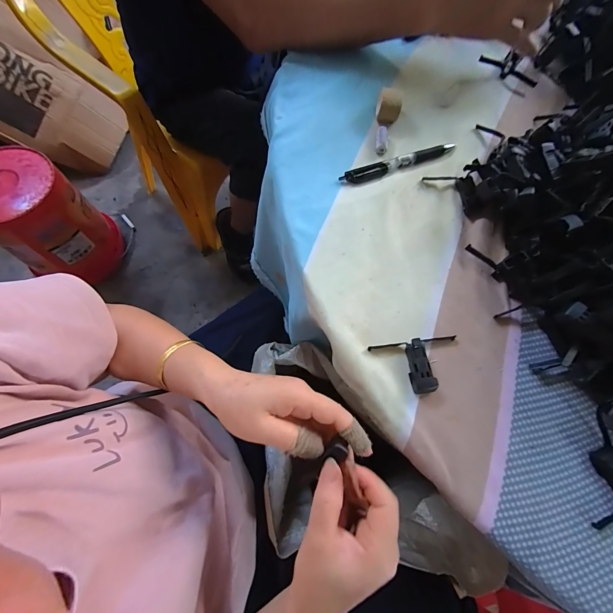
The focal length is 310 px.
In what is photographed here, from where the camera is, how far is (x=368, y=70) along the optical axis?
1.374 ft

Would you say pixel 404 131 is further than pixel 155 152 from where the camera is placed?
No

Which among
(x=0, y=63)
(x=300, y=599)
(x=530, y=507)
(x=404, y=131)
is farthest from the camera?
(x=0, y=63)

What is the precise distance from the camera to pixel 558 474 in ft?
0.870

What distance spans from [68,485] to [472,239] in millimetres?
409

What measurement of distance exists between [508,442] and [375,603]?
382 mm

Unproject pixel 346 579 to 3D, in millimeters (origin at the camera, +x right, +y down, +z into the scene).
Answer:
(27, 182, 208)

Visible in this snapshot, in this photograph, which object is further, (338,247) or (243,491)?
(243,491)

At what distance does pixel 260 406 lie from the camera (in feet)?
0.779

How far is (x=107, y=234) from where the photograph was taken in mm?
1096

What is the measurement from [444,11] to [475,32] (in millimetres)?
48

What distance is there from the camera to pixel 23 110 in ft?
3.878

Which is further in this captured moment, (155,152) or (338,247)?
(155,152)

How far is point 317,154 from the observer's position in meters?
0.368

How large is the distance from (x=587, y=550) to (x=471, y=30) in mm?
550

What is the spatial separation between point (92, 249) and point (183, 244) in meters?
0.302

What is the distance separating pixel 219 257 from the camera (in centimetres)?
123.3

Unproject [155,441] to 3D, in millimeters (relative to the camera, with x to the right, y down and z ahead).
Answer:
(-138, 124, 284)

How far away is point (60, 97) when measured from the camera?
4.040ft

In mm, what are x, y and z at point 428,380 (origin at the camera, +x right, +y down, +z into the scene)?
(107, 65, 274)

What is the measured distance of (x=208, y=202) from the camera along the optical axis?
1049mm

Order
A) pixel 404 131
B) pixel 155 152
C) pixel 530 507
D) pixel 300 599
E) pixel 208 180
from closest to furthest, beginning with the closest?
pixel 300 599, pixel 530 507, pixel 404 131, pixel 155 152, pixel 208 180

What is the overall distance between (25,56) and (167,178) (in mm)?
853
